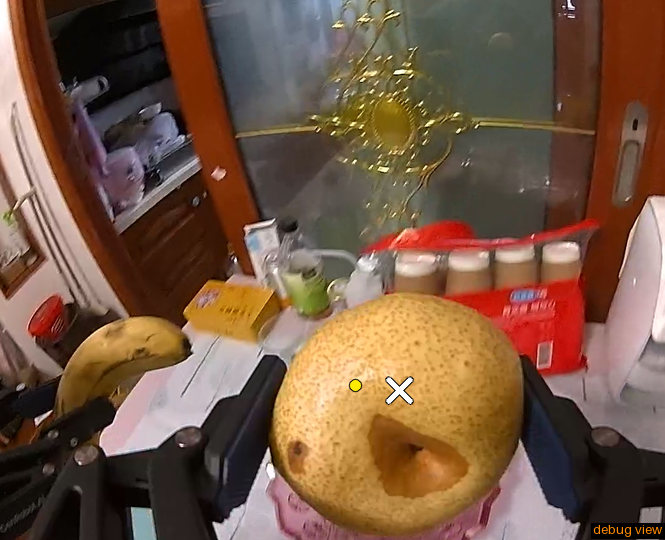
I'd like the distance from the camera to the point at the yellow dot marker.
3.3 inches.
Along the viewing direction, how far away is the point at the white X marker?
3.2 inches.
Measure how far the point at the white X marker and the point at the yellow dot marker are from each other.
0.4 inches.
